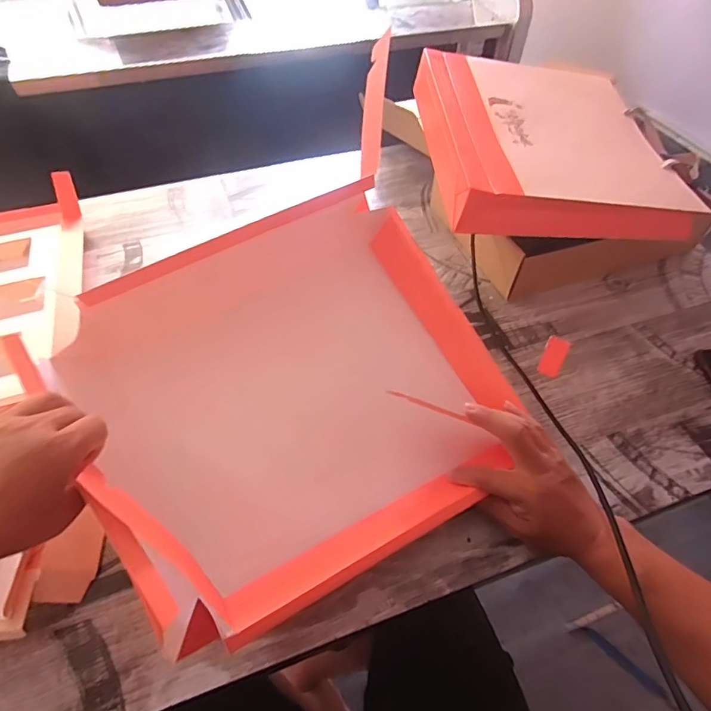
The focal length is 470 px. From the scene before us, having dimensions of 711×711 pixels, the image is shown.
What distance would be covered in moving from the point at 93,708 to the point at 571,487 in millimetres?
456

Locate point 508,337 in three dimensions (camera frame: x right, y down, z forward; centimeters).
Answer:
(21.2, -2.5, 65.2)

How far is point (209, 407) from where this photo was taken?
0.54 metres

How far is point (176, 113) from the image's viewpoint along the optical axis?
1783 mm

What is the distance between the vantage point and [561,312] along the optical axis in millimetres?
673

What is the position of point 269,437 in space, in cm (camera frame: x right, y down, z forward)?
(-10.2, 9.7, 55.5)

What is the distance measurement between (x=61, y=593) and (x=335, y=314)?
390 millimetres

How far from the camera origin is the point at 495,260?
68.4cm

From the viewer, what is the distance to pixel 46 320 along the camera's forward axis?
61.2 centimetres

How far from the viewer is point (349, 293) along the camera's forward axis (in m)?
0.57

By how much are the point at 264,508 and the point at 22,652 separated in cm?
24.3

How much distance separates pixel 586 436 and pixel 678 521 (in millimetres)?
931

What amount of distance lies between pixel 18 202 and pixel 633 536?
2.34m

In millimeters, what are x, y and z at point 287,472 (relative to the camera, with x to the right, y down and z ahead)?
(-80, 138, 552)

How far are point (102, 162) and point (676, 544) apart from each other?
2.36 metres

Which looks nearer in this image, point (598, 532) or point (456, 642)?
point (598, 532)

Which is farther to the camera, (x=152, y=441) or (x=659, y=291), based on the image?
(x=659, y=291)

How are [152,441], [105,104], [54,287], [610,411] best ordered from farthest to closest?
[105,104], [54,287], [610,411], [152,441]

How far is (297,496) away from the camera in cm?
54.7

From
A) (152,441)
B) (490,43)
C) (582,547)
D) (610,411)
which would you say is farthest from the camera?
(490,43)

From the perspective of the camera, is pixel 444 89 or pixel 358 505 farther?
pixel 444 89

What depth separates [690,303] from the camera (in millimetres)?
702

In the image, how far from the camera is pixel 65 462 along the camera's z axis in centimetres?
33.5
